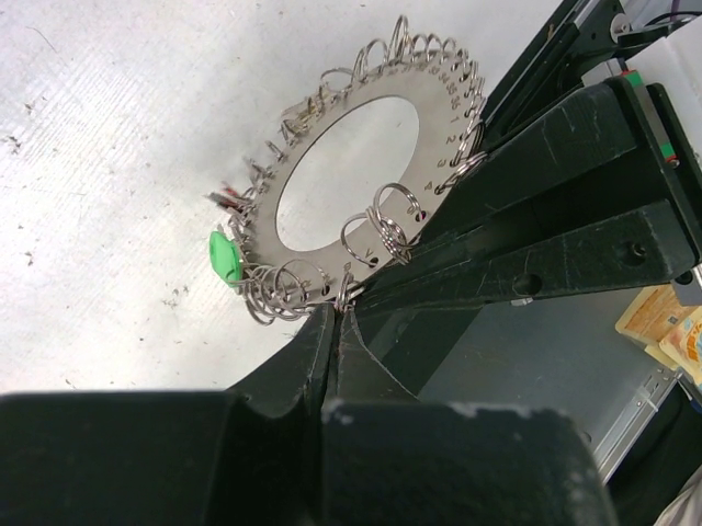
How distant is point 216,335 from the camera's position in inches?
14.82

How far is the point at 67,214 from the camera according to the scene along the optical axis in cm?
31.0

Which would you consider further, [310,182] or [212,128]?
[310,182]

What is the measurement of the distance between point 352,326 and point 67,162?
0.284 metres

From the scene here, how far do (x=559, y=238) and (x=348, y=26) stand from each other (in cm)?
29.5

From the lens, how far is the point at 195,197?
13.45 inches

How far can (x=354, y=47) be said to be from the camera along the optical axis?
14.27 inches

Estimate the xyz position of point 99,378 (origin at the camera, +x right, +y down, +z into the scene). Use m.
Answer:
(-0.202, 0.090, 0.346)

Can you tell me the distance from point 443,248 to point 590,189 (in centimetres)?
5.5

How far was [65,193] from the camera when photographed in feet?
1.005

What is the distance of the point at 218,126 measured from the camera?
0.336m

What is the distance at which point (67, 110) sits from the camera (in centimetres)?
29.5

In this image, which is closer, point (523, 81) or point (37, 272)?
point (37, 272)

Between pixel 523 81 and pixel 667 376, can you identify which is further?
pixel 667 376

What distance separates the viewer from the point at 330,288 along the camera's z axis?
0.561ft

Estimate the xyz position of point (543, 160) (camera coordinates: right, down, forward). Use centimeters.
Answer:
(6.3, -3.5, 13.8)

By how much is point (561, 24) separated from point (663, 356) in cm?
45.0

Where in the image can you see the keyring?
[437, 129]
